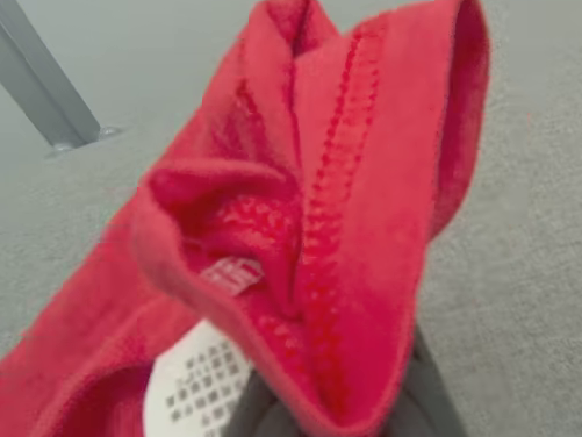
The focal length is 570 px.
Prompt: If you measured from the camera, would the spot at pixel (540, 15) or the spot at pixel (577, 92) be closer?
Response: the spot at pixel (577, 92)

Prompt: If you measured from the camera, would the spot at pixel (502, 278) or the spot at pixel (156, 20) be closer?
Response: the spot at pixel (502, 278)

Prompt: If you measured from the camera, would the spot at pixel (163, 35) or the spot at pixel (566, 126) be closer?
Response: the spot at pixel (566, 126)

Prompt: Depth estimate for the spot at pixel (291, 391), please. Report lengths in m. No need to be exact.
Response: 0.08 m

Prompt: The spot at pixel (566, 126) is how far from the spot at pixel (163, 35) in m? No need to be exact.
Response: 0.51 m

